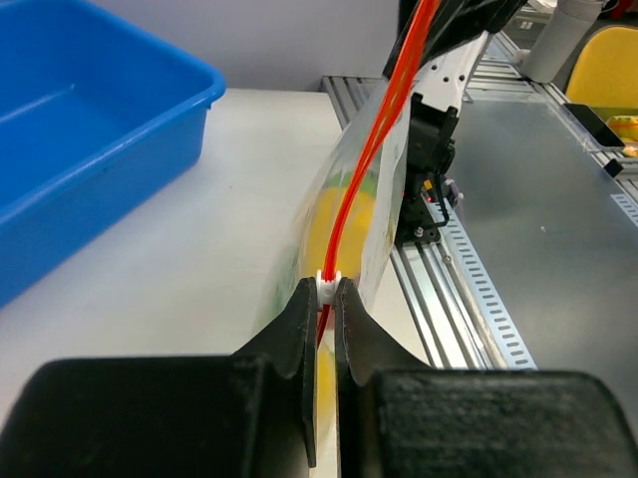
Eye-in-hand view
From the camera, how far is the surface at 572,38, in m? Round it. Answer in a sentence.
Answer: The surface at 572,38 lies at roughly 0.84m from the camera.
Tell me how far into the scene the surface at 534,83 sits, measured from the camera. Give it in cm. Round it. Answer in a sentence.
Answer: In camera coordinates, the surface at 534,83 has a depth of 92cm.
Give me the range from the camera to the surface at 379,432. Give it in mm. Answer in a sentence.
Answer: The surface at 379,432 appears at a camera distance of 34mm.
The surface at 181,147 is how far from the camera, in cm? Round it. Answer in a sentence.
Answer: Measured from the camera, the surface at 181,147 is 48cm away.
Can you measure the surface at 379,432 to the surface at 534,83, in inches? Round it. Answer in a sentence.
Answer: A string stretched from the surface at 379,432 to the surface at 534,83 would measure 43in.
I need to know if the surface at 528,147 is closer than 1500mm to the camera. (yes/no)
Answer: Yes.
